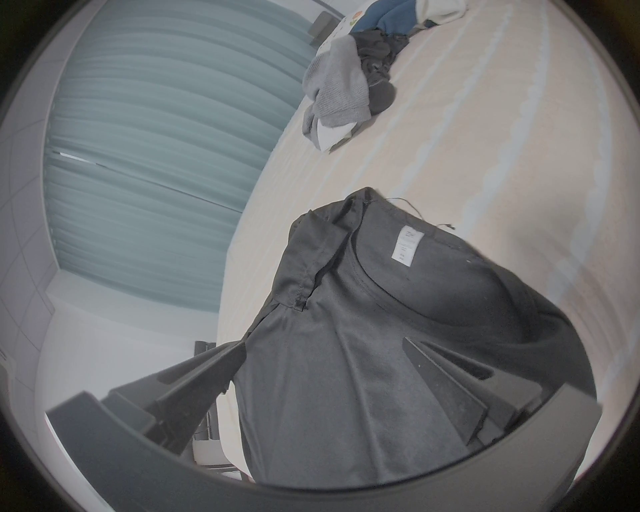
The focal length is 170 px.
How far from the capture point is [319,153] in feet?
1.105

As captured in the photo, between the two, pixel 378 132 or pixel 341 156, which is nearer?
pixel 378 132

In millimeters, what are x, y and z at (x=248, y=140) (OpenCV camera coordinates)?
(-556, -897, 1133)

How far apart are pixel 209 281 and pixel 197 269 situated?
233 millimetres

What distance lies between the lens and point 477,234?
0.095m

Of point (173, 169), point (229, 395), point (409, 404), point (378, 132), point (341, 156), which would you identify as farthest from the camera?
point (173, 169)

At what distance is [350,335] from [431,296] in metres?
0.081

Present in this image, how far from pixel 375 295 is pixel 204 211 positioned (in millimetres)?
1674

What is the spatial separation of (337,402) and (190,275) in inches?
86.13

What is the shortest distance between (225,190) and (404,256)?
5.151 ft

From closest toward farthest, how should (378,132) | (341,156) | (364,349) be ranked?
(364,349), (378,132), (341,156)

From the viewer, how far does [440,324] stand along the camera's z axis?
9.9 centimetres

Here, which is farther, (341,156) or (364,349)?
(341,156)

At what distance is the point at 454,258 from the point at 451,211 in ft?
0.125

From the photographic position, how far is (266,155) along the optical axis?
1254mm

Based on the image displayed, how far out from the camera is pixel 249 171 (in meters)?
1.288

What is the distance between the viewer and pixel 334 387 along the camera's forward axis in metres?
0.150

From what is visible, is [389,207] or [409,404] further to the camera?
[389,207]

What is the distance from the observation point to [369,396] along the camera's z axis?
0.116 m

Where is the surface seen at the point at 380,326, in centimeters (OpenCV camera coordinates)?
(5.1, 6.0, 13.5)

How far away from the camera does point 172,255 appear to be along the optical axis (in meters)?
1.487

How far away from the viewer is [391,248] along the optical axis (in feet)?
0.491

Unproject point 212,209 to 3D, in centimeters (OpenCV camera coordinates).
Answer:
(-96.1, -42.0, 136.5)
